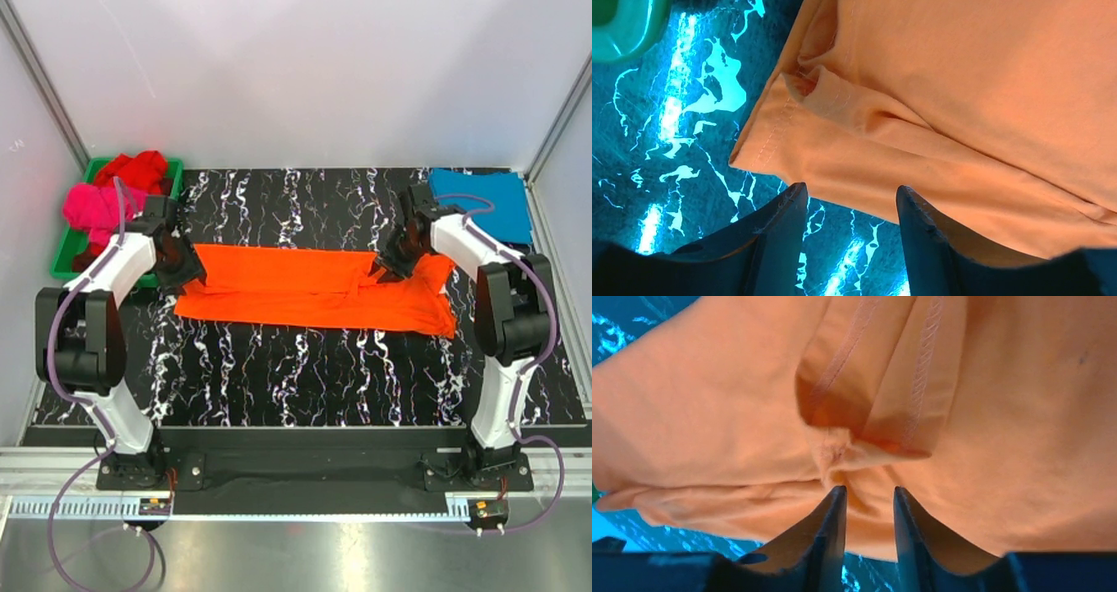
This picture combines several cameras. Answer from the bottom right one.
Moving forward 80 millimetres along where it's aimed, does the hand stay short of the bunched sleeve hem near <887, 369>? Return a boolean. false
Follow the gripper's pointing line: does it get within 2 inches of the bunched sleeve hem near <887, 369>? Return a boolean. true
